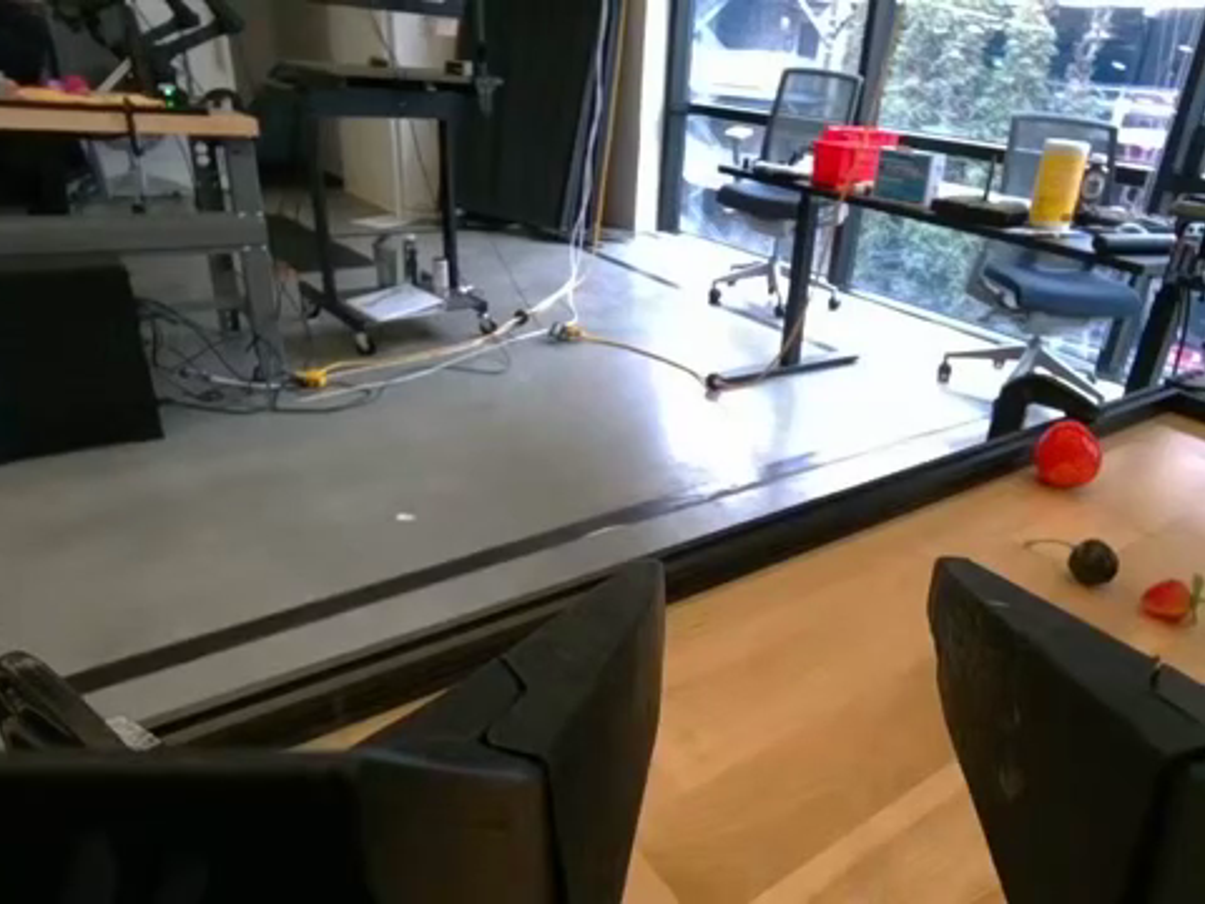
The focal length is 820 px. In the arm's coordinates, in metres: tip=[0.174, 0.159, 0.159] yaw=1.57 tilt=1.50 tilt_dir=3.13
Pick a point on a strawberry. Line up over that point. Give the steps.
Strawberry: at (1181, 598)
Spot straight below the gripper: below the picture
Error right in the picture: about 0.258 m
Error up in the picture: about 0.271 m
Picture right, in the arm's axes = (cos(yaw), sin(yaw)) = (cos(1.57), sin(1.57)) = (0.001, 1.000)
Picture up, in the arm's axes = (-sin(yaw), cos(yaw)) = (-1.000, 0.001)
Move = error right * picture right + error up * picture up = 0.258 * (0.001, 1.000) + 0.271 * (-1.000, 0.001) = (-0.271, 0.258) m
Target = tip + move = (0.174, 0.159) + (-0.271, 0.258) = (-0.097, 0.417) m
Length of the move = sqrt((-0.271)^2 + 0.258^2) = 0.374 m
Lined up before moving (within 0.02 m)? 0.374 >= 0.02, so no
